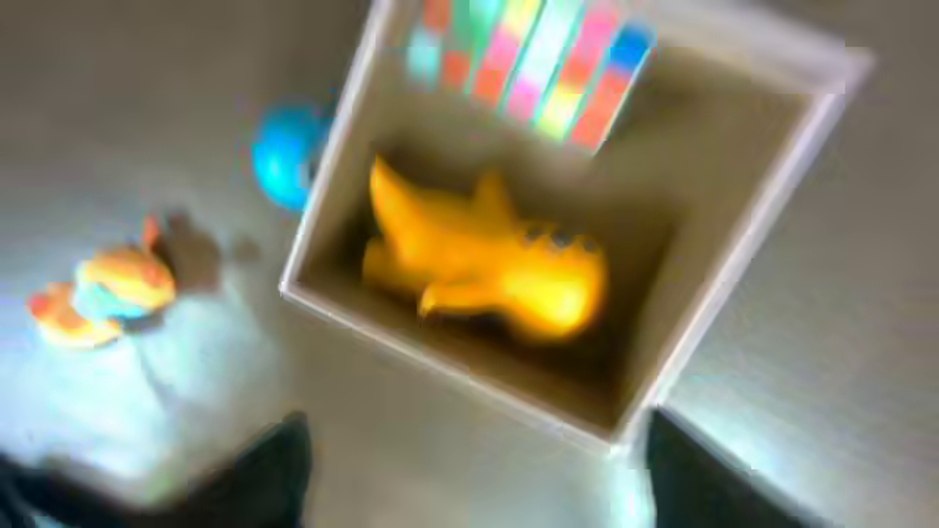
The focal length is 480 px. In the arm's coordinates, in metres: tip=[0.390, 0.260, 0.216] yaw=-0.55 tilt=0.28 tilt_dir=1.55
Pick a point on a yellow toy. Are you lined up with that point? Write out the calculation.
Yellow toy: at (484, 257)
Going straight down, the gripper lands at: (511, 274)
Offset right in the image ≈ -0.015 m
Offset up in the image ≈ 0.009 m
Image right, in the arm's axes = (cos(yaw), sin(yaw)) = (cos(-0.55), sin(-0.55)) = (0.853, -0.523)
Image up, in the arm's axes = (-sin(yaw), cos(yaw)) = (0.523, 0.853)
Move = offset right * image right + offset up * image up = -0.015 * (0.853, -0.523) + 0.009 * (0.523, 0.853) = (-0.008, 0.016) m
Goal = tip + move = (0.390, 0.260) + (-0.008, 0.016) = (0.382, 0.276) m
Length of the move = sqrt((-0.008)^2 + 0.016^2) = 0.018 m
Lined up (within 0.02 m)? 0.018 < 0.02, so yes
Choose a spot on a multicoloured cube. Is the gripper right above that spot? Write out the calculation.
Multicoloured cube: at (528, 52)
Going straight down, the gripper lands at: (511, 274)
Offset right in the image ≈ 0.006 m
Offset up in the image ≈ 0.111 m
Image right, in the arm's axes = (cos(yaw), sin(yaw)) = (cos(-0.55), sin(-0.55)) = (0.853, -0.523)
Image up, in the arm's axes = (-sin(yaw), cos(yaw)) = (0.523, 0.853)
Move = offset right * image right + offset up * image up = 0.006 * (0.853, -0.523) + 0.111 * (0.523, 0.853) = (0.063, 0.092) m
Goal = tip + move = (0.390, 0.260) + (0.063, 0.092) = (0.453, 0.352) m
Length of the move = sqrt(0.063^2 + 0.092^2) = 0.112 m
Lined up (within 0.02 m)? 0.112 >= 0.02, so no
